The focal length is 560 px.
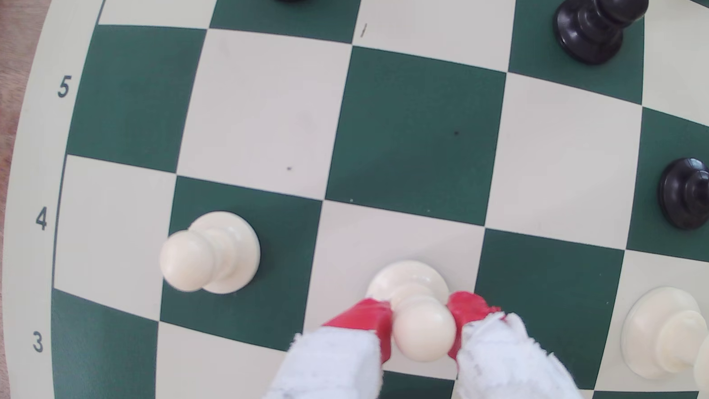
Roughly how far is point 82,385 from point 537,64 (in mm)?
148

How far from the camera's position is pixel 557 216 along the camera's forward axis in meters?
0.12

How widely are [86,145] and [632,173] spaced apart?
0.455ft

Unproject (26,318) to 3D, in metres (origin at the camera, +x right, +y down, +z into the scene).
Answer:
(-0.098, 0.035, 0.129)

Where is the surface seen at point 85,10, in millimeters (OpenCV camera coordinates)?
(-78, -53, 129)

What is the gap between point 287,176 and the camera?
0.12m

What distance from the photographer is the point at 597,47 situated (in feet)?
0.38

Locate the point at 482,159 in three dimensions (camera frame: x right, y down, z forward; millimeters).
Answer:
(29, -9, 123)

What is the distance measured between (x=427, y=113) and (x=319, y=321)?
5.3 cm

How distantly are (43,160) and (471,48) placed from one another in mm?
117

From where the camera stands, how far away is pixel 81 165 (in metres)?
0.13

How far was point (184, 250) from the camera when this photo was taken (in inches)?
3.85

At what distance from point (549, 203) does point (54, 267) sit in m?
0.13

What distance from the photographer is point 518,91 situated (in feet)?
0.40

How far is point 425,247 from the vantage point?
4.85 inches

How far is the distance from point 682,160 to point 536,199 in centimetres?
4.1

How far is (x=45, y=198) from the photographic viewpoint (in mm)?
129

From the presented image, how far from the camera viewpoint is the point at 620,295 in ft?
0.40
